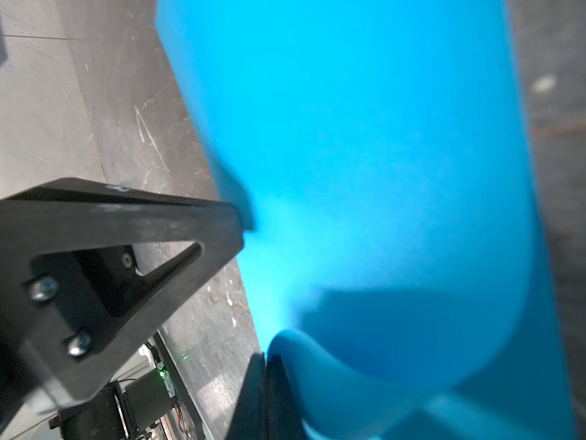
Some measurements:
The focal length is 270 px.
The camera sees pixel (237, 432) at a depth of 6.1 centimeters.
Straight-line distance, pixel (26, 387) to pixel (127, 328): 3.2 centimeters.
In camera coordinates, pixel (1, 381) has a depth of 7.3 centimeters.
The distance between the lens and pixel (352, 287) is 7.5 centimeters.
